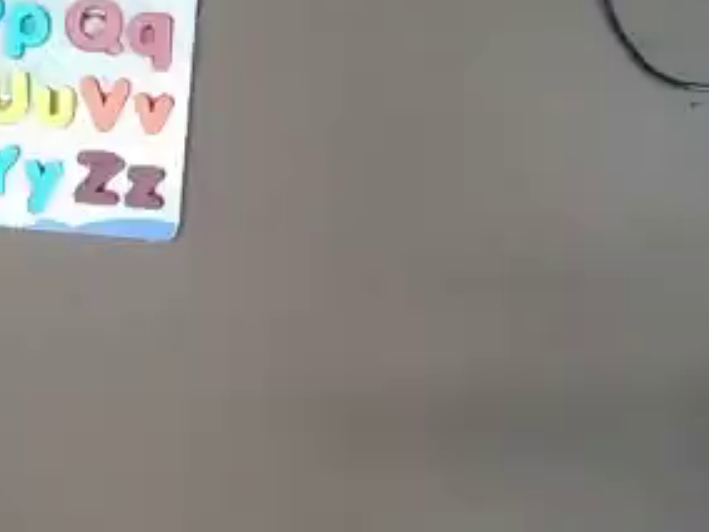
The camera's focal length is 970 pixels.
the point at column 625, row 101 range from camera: 62.3 centimeters
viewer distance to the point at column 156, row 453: 61.2 centimeters
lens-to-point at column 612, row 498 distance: 64.4 centimeters
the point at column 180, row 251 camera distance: 60.3 centimeters
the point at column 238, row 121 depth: 60.0 centimeters
